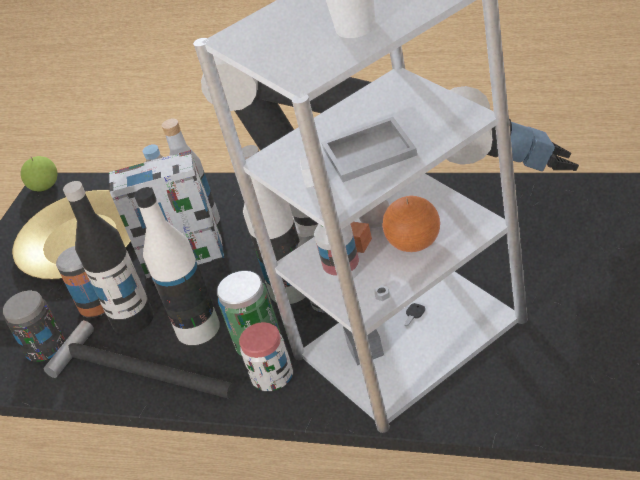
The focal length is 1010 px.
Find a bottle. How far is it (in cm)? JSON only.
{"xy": [176, 274], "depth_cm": 160.2}
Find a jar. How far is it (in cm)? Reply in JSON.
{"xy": [33, 325], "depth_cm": 169.2}
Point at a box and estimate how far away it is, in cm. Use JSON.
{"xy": [174, 202], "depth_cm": 176.3}
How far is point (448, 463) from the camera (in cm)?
254.1
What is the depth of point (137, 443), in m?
2.792
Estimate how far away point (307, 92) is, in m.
1.125
